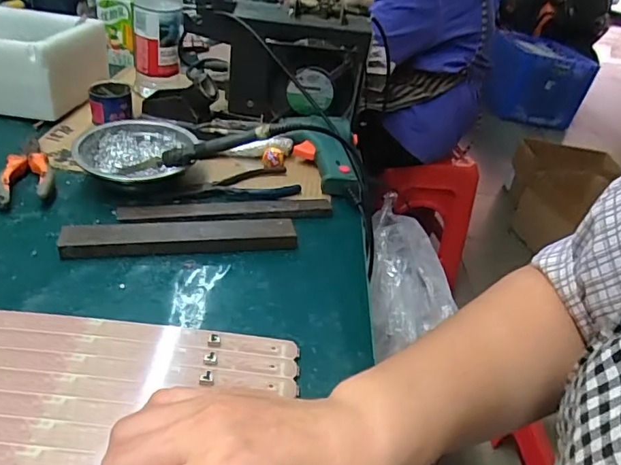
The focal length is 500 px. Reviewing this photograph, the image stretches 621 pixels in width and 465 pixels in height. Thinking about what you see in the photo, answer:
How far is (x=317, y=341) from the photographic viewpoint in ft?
1.254

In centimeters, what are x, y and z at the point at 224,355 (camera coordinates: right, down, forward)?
(-6.0, 8.6, 34.9)

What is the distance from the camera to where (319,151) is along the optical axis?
1.987 feet

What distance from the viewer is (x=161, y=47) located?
0.670 metres

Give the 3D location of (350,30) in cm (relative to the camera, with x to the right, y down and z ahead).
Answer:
(5.2, -26.8, 67.3)

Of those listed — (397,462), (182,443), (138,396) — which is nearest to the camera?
(182,443)

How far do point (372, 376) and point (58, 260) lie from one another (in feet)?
0.941

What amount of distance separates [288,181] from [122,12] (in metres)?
0.439

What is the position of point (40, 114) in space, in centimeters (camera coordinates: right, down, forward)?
(-34.1, -14.9, 61.3)

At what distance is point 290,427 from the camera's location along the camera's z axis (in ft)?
0.758

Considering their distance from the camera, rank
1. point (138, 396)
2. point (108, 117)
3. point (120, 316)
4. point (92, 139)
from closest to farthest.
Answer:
point (138, 396)
point (120, 316)
point (92, 139)
point (108, 117)

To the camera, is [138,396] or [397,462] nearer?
[397,462]

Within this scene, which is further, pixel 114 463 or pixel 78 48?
pixel 78 48

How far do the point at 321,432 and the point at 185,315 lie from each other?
0.178 m

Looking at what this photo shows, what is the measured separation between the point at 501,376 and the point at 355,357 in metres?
0.105

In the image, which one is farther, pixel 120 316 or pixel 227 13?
pixel 227 13

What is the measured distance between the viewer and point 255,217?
0.496 meters

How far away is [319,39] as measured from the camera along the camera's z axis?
0.654 meters

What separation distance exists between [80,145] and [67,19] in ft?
0.836

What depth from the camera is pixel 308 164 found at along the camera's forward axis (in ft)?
2.044

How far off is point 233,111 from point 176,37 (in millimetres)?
125

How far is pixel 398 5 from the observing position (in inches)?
45.57

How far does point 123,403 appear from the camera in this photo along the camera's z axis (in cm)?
30.5
